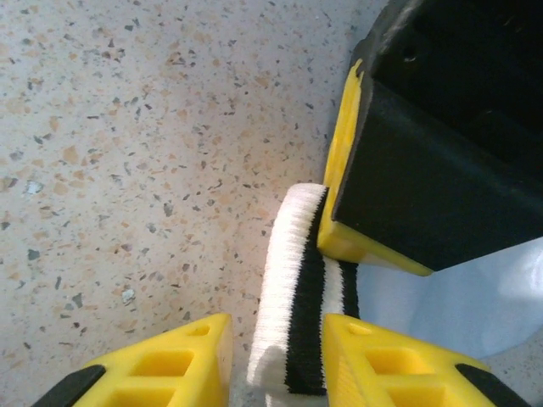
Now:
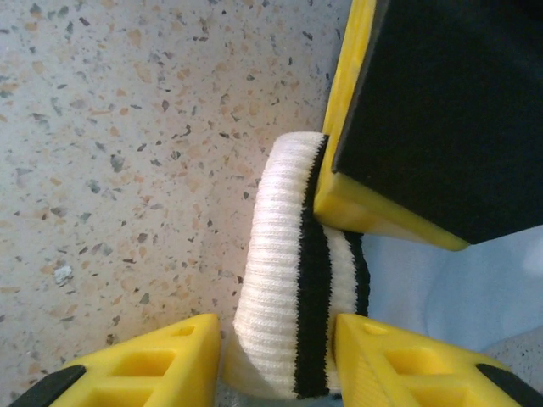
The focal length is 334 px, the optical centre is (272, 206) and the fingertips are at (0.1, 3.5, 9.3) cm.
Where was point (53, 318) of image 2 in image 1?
[120, 330]
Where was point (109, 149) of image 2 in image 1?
[162, 199]
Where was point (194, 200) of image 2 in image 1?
[224, 237]
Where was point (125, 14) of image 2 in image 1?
[176, 99]
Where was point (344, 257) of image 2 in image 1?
[337, 279]
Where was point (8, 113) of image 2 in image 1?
[95, 175]
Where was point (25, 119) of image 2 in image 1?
[106, 178]
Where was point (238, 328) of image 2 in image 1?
[255, 338]
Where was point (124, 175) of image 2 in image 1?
[173, 219]
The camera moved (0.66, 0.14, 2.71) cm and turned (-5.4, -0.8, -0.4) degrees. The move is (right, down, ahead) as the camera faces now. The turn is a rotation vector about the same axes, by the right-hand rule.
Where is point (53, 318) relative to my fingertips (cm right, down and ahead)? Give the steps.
Same point in image 1: (120, 330)
Lens distortion: small
Without the rotation = (120, 330) rotated by (5.4, 0.8, 0.4) degrees = (129, 294)
Parallax in x = 129 − 53 = 76 px
Pixels from centre = 129 − 272 = -143 px
Depth = (focal length × move right − pixels from centre × move ahead) / parallax = (334 × 0.66 − (-143) × 2.71) / 76 = (220.44 − (-387.53)) / 76 = 607.97 / 76 = 8.0 cm
Right of the camera = (x − centre x) × depth / focal length = (53 − 272) × 8.0 / 334 = -5.2 cm
Down from the camera = (y − centre y) × depth / focal length = (318 − 206) × 8.0 / 334 = 2.7 cm
Offset = (right, down, depth) − fingertips = (-5.2, 2.7, 8.0) − (0.1, 3.5, 9.3) = (-5.3, -0.8, -1.3) cm
Would closing now pinch that exact spot? no
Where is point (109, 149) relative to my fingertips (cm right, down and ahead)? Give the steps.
Same point in image 1: (162, 199)
Lens distortion: small
Without the rotation = (162, 199) rotated by (5.4, 0.8, 0.4) degrees = (167, 167)
Parallax in x = 167 − 109 = 58 px
Pixels from centre = 167 − 272 = -105 px
Depth = (focal length × move right − pixels from centre × move ahead) / parallax = (334 × 0.66 − (-105) × 2.71) / 58 = (220.44 − (-284.55)) / 58 = 504.99 / 58 = 8.7 cm
Right of the camera = (x − centre x) × depth / focal length = (109 − 272) × 8.7 / 334 = -4.2 cm
Down from the camera = (y − centre y) × depth / focal length = (149 − 206) × 8.7 / 334 = -1.5 cm
Offset = (right, down, depth) − fingertips = (-4.2, -1.5, 8.7) − (0.1, 3.5, 9.3) = (-4.3, -5.0, -0.6) cm
Would closing now pinch that exact spot? no
